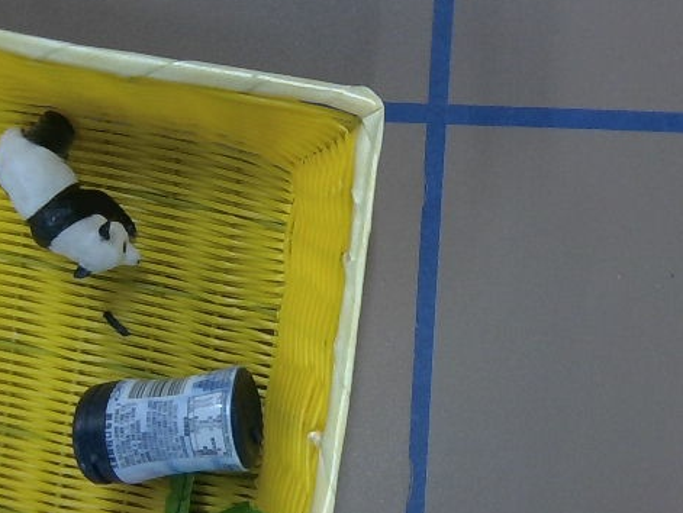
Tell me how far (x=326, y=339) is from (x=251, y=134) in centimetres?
10.1

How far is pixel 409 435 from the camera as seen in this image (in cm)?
35.2

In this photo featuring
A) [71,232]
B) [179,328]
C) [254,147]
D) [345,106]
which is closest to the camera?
[345,106]

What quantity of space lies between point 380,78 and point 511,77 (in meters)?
0.066

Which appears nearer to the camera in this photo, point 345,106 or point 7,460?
point 345,106

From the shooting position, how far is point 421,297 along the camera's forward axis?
1.139ft

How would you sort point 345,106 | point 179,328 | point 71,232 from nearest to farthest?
1. point 345,106
2. point 71,232
3. point 179,328

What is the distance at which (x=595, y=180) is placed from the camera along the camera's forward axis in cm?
34.2

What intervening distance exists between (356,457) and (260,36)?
224 mm

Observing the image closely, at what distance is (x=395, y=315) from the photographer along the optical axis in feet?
1.141

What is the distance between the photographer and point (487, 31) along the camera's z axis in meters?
0.339

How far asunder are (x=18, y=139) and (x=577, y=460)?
0.319 meters

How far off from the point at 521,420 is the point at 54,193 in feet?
0.840

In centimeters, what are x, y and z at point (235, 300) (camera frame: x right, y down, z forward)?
(-5.4, 2.3, 34.0)

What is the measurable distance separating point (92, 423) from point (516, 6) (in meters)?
0.288

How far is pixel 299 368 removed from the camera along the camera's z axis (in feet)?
1.032

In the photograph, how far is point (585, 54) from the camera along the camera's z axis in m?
0.338

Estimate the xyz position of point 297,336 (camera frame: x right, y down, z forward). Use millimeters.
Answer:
(-21, 38, 316)

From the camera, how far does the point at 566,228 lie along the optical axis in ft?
1.128

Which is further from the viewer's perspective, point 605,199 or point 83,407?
point 605,199

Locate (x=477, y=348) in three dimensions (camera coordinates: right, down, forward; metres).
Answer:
(0.071, 0.048, 0.348)

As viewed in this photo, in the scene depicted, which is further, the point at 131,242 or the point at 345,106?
the point at 131,242

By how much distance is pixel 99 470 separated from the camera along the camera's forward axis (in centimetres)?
30.6
